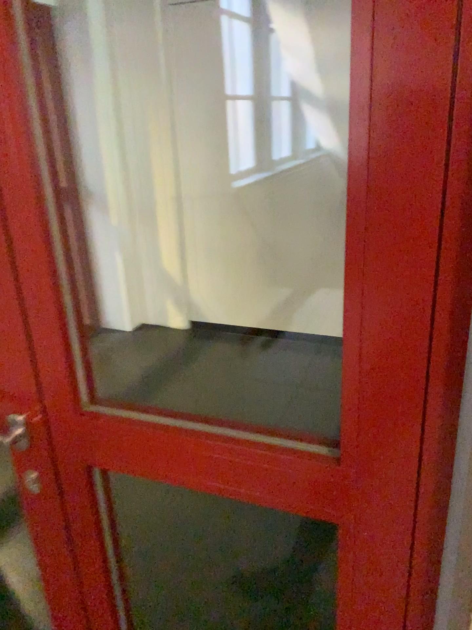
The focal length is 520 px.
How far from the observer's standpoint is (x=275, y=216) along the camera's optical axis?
3.43 metres

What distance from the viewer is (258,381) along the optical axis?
123 inches

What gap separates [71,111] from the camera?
3451 mm

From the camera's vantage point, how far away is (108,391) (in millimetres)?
3125

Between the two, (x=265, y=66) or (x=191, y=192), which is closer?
(x=265, y=66)

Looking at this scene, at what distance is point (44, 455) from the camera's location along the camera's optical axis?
872 millimetres

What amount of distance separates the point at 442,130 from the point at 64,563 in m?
0.93

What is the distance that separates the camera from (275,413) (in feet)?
9.03

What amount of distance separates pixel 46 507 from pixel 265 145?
2.78 metres

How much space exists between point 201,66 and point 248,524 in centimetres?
267

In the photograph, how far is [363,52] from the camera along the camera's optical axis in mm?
481

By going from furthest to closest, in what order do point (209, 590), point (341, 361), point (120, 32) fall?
point (120, 32) > point (209, 590) > point (341, 361)

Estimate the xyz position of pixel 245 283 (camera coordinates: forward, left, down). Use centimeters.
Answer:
(368, -8, -18)

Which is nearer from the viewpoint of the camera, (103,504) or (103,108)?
(103,504)

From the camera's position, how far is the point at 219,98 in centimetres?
329

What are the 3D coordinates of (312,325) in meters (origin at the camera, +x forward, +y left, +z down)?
(3.46, -0.51, 0.11)

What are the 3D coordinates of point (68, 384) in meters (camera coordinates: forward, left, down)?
(0.79, 0.25, 0.11)

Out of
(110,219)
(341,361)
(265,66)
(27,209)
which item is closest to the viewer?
(341,361)

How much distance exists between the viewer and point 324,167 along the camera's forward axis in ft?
10.5

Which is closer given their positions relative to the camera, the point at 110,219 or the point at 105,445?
the point at 105,445

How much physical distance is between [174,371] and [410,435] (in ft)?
9.13

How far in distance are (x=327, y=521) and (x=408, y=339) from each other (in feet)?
0.98

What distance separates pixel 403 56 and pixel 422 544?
1.82 feet
